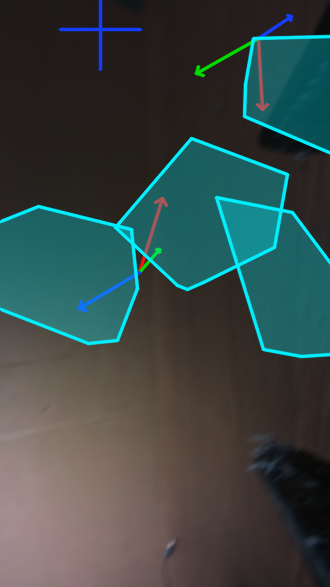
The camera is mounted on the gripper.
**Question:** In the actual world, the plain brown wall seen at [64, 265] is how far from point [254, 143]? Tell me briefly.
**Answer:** Just about 0.385 m.

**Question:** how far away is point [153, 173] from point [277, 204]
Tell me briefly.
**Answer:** Approximately 0.330 m.

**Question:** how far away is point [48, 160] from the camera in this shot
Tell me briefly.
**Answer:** Somewhere near 0.531 m.

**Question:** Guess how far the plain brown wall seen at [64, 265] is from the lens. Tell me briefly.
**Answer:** It's roughly 0.561 m from the lens.

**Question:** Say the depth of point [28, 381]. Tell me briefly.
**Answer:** Estimated at 0.553 m.

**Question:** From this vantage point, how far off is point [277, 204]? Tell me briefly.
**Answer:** 0.316 m, roughly.

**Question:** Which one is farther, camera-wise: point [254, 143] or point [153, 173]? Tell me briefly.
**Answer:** Looks like point [153, 173].

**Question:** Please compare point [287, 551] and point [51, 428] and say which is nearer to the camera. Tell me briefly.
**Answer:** The nearer one is point [287, 551].

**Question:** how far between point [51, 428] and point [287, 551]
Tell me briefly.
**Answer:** Around 0.435 m.

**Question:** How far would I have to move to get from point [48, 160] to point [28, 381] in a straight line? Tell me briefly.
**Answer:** Straight line: 0.405 m.

